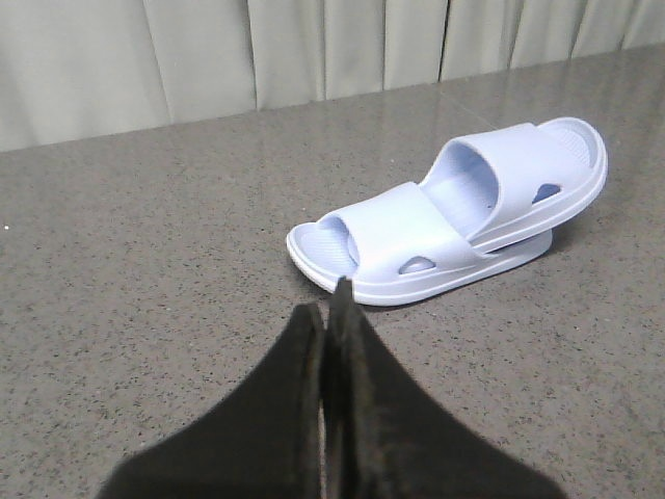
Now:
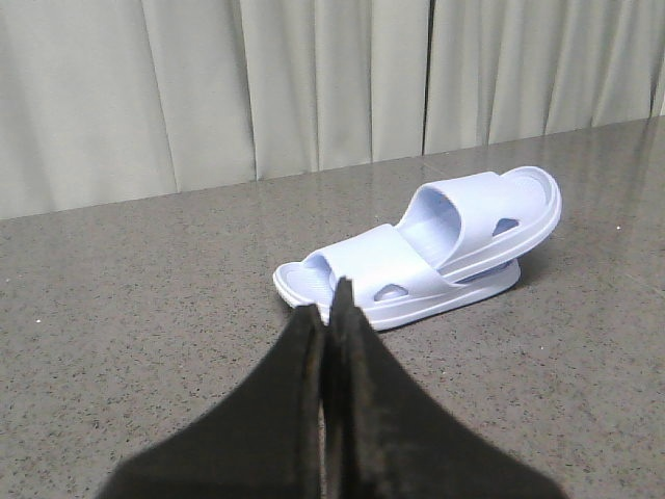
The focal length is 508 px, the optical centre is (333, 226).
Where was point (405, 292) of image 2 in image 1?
[432, 265]
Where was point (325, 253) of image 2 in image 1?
[342, 214]
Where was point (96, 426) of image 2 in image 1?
[104, 416]
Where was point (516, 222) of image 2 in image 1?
[559, 189]
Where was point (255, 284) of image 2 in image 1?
[264, 244]
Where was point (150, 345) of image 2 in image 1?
[155, 318]
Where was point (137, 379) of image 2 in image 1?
[145, 360]
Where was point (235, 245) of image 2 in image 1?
[239, 194]
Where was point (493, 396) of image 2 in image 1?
[527, 387]
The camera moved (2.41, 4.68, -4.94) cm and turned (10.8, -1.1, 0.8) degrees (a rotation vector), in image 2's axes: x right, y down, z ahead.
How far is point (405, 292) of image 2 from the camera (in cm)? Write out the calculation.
Match in image 1: (432, 265)
Lens distortion: small
With the camera's turn undone = (432, 265) rotated by (-10.8, 1.1, -0.8) degrees = (447, 363)
Disparity in y = 363 - 292 = 71 px
Pixels from centre = 363 - 226 = 137 px
Depth = (focal length * move down - pixels from centre * move ahead) / disparity = (508 * 4.68 - 137 * (-4.94)) / 71 = (2377.44 - (-676.78)) / 71 = 3054.22 / 71 = 43.0 cm
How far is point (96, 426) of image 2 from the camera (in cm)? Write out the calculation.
Match in image 1: (104, 416)
Lens distortion: small
With the camera's turn undone = (104, 416) rotated by (-10.8, 1.1, -0.8) degrees = (98, 536)
Disparity in y = 536 - 426 = 110 px
Pixels from centre = 536 - 226 = 310 px
Depth = (focal length * move down - pixels from centre * move ahead) / disparity = (508 * 4.68 - 310 * (-4.94)) / 110 = (2377.44 - (-1531.4)) / 110 = 3908.84 / 110 = 35.5 cm
